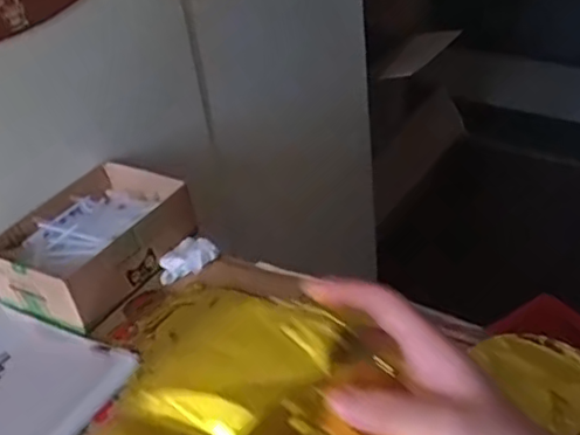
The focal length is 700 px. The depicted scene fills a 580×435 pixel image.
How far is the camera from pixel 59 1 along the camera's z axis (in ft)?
2.410

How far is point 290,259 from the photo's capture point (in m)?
1.537

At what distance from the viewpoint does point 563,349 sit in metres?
0.634

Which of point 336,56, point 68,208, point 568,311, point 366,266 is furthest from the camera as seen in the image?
point 366,266

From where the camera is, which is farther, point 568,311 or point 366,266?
point 366,266

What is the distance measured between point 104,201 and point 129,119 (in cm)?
16.6

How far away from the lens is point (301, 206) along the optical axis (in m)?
1.493

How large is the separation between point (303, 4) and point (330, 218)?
47.1 cm

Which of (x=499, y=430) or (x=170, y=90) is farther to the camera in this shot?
(x=170, y=90)

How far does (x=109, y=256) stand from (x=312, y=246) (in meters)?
0.881

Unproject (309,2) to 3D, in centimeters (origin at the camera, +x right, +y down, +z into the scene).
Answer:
(3.6, -39.7, 127.8)

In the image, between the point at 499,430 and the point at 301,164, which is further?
the point at 301,164

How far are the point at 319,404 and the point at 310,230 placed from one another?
3.922 ft

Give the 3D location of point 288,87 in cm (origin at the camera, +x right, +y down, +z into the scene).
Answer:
(-0.3, -25.8, 137.7)

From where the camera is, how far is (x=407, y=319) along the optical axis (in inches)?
13.05

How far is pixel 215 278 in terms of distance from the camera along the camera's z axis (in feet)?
2.466

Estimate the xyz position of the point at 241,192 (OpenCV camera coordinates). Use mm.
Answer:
(-98, -52, 1429)

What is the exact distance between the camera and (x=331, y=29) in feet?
4.291

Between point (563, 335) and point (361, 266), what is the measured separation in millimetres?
615

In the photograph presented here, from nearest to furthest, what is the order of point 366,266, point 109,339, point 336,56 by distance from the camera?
point 109,339 → point 336,56 → point 366,266

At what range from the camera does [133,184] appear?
0.830m

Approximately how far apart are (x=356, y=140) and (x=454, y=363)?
1.149 m

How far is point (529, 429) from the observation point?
32.2 cm
